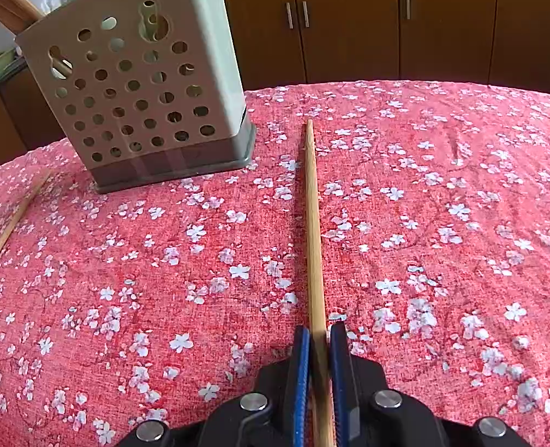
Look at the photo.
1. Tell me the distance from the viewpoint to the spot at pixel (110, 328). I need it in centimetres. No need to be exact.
The spot at pixel (110, 328) is at a depth of 15 cm.
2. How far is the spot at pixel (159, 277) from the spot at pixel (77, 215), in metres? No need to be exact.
Measured point to point, the spot at pixel (159, 277) and the spot at pixel (77, 215) are 0.12 m apart.
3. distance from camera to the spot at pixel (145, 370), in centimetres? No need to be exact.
From where the picture was taken, the spot at pixel (145, 370) is about 13 cm away.
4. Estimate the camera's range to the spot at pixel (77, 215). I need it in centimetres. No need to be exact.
Looking through the camera, the spot at pixel (77, 215) is about 23 cm away.
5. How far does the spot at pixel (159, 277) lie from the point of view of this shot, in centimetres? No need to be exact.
From the lens, the spot at pixel (159, 277) is about 17 cm away.
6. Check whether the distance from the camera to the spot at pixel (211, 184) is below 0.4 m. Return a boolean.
True
